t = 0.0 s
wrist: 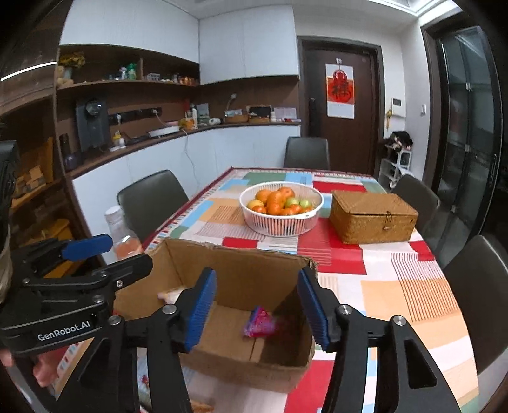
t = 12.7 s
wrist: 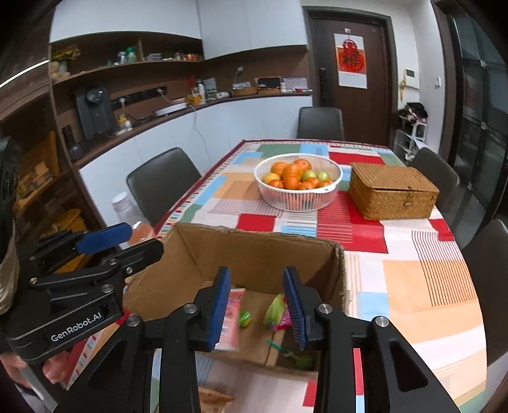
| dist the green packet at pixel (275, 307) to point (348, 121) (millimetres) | 2343 |
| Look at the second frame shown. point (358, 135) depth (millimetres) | 1990 |
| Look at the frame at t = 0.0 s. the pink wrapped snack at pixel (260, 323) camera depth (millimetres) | 273 |
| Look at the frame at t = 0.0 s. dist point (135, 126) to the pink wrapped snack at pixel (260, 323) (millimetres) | 1774 |
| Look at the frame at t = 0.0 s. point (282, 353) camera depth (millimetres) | 251 |
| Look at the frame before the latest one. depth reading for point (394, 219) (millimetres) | 440 |
